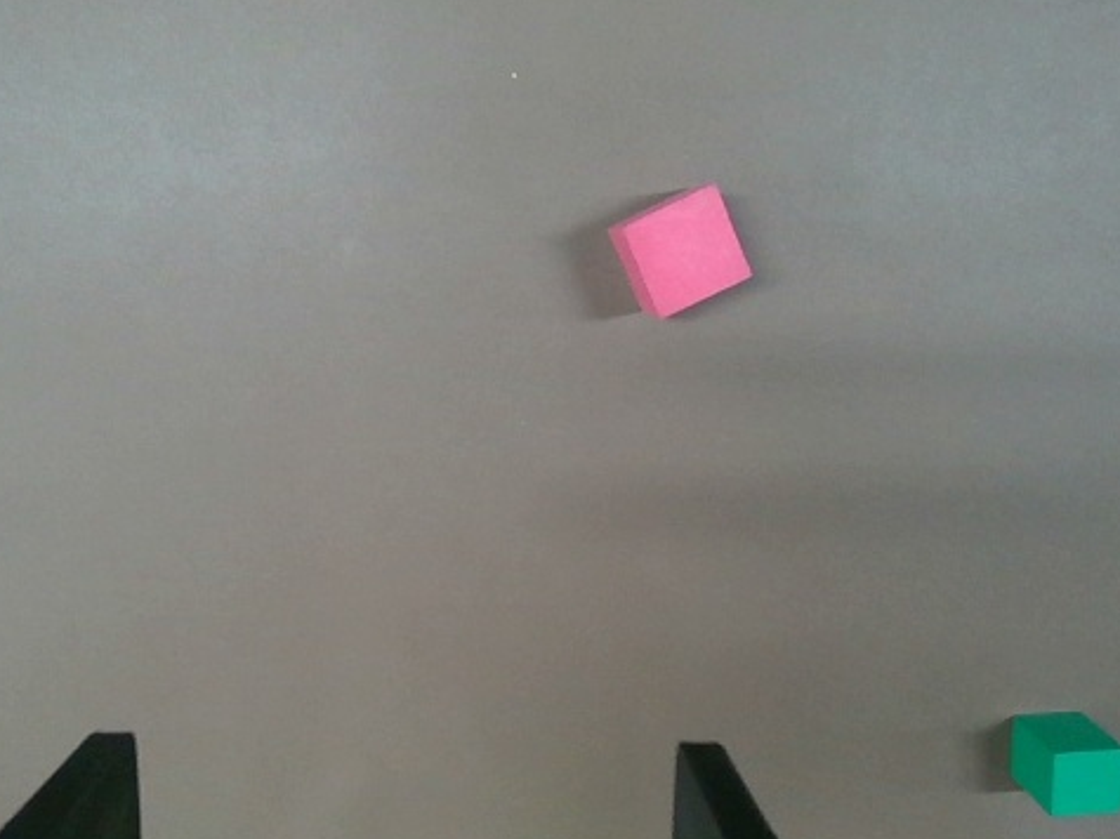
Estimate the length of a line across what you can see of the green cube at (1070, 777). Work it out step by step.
Physical size ≈ 7.1 cm
Opposite edges: (1070, 712), (1070, 814)
Size in pixels = 814 − 712 = 102 px
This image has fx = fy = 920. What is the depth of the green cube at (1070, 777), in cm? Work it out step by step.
Distance = focal length × physical size / size in pixels = 920 × 7.1 / 102 = 64.0 cm
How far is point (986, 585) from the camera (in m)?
0.64
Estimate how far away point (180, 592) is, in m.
0.65
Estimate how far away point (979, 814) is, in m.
0.68
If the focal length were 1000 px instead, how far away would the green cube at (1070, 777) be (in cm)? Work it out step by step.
Distance = focal length × physical size / size in pixels = 1000 × 7.1 / 102 = 69.6 cm
